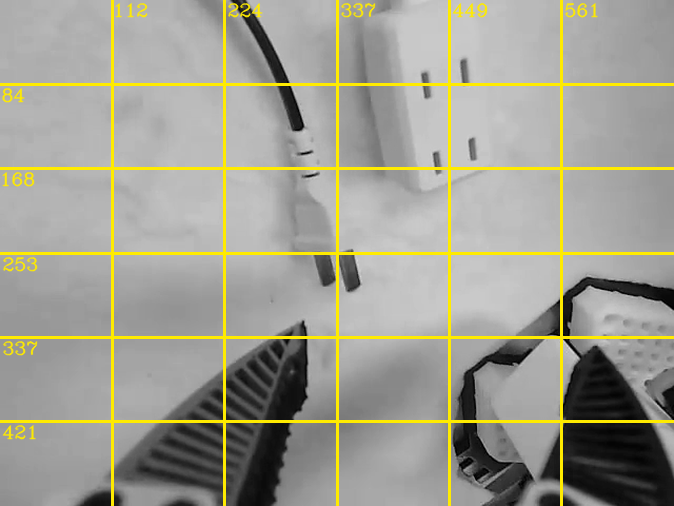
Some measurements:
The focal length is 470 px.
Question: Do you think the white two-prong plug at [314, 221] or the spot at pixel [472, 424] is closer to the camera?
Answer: white two-prong plug at [314, 221]

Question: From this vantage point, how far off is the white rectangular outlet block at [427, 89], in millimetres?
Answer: 136

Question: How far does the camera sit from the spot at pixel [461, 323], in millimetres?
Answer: 206

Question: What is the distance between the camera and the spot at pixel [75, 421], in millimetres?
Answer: 189

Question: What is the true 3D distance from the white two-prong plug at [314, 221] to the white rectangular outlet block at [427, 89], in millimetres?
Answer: 55

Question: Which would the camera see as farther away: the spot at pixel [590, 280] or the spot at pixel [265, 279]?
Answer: spot at pixel [590, 280]

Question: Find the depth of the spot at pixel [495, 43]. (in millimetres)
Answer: 151

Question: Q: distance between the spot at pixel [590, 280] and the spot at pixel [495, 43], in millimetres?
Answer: 114

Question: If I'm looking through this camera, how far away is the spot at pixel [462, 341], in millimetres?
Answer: 212

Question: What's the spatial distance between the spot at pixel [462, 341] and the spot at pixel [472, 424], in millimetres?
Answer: 52

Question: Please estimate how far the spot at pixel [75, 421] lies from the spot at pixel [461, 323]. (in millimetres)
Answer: 163

